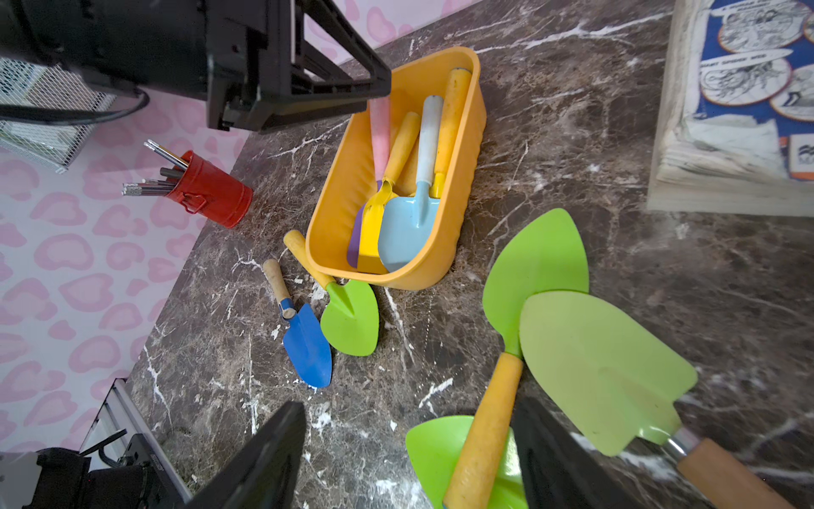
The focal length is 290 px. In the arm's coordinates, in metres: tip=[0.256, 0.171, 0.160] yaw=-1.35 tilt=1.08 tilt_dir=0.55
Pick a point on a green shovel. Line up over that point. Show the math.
Green shovel: at (484, 432)
Spot straight below the gripper: (500, 425)
Error right in the picture ~ -0.010 m
Error up in the picture ~ -0.004 m
Picture right, in the arm's axes = (cos(yaw), sin(yaw)) = (cos(-1.35), sin(-1.35)) = (0.219, -0.976)
Picture up, in the arm's axes = (-sin(yaw), cos(yaw)) = (0.976, 0.219)
Move = error right * picture right + error up * picture up = -0.010 * (0.219, -0.976) + (-0.004) * (0.976, 0.219) = (-0.006, 0.009) m
Goal = tip + move = (0.256, 0.171) + (-0.006, 0.009) = (0.250, 0.180) m
Length of the move = sqrt((-0.006)**2 + 0.009**2) = 0.011 m
Already lined up (within 0.02 m)? 0.011 < 0.02, so yes
